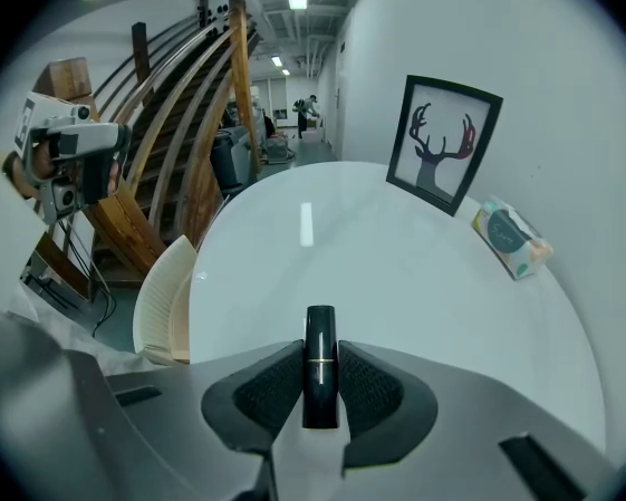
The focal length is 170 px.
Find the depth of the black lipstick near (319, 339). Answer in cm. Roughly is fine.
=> 10 cm
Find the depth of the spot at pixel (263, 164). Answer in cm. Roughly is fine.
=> 257 cm
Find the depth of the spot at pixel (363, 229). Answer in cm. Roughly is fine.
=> 22 cm
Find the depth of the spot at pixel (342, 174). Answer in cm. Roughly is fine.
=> 34 cm
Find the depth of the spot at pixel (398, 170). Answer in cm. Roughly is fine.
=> 29 cm
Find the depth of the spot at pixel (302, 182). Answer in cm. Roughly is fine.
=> 32 cm
